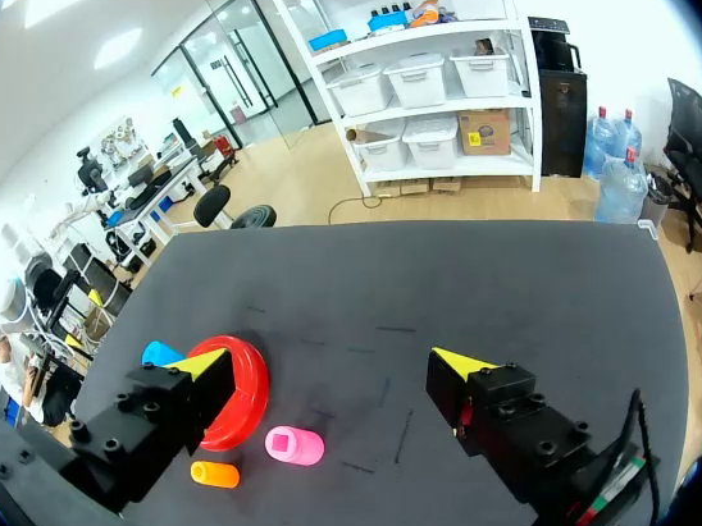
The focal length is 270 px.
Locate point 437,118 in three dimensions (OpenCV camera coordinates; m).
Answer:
(0.519, -0.853, 1.383)

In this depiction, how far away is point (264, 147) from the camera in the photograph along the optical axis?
351.8cm

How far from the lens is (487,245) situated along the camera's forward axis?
32.8cm

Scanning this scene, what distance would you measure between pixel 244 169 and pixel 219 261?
10.265 ft

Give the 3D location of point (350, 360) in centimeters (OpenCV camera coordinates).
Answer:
(0.0, 11.1, 29.5)

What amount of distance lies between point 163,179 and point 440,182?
182.8cm

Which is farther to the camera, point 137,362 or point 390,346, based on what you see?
point 137,362

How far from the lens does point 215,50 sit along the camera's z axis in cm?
277.6

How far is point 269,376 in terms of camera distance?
0.313 metres

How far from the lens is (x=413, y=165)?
1.534m

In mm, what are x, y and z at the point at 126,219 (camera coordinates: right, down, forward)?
(-1715, -331, 1528)

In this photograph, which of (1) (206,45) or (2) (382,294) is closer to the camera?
(2) (382,294)

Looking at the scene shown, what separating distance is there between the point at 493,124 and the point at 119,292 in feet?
10.376

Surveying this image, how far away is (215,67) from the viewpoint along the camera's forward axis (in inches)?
117.71

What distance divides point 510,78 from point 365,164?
1.084m

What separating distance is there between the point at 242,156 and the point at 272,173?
1407 millimetres

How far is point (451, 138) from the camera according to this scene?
125.0 centimetres

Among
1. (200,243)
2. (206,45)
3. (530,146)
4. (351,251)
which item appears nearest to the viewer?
(351,251)

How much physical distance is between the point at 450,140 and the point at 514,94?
450 millimetres

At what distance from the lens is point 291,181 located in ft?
7.769

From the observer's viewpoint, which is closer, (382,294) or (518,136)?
(382,294)

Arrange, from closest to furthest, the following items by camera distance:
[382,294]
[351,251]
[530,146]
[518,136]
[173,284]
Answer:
1. [382,294]
2. [351,251]
3. [173,284]
4. [530,146]
5. [518,136]

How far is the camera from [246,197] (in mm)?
2521
